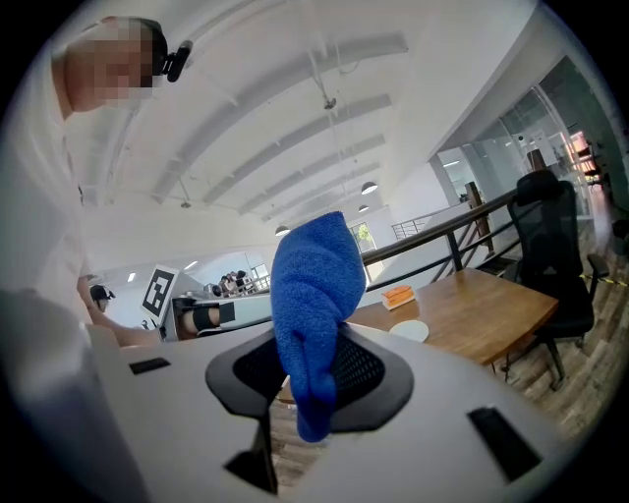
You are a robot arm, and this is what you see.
Roughly how far is the spot at pixel (427, 240) from the spot at pixel (367, 241) in the actual scene?
Answer: approximately 7.29 m
Give me the depth of the spot at pixel (431, 195).
Answer: approximately 3.19 m
Order the spot at pixel (318, 195) and the spot at pixel (223, 163) by distance to the camera: which is closest?
Answer: the spot at pixel (223, 163)
Which one is less deep in the scene, the spot at pixel (367, 241) or the spot at pixel (243, 122)?
Answer: the spot at pixel (243, 122)
Estimate how far from the lens the spot at pixel (427, 240) is.
Answer: approximately 0.84 m
Compute the depth of the spot at pixel (345, 125) in camera coordinates.
Answer: approximately 2.92 m
how far between the spot at pixel (345, 125) and the spot at pixel (243, 122)
Answer: approximately 2.32 m
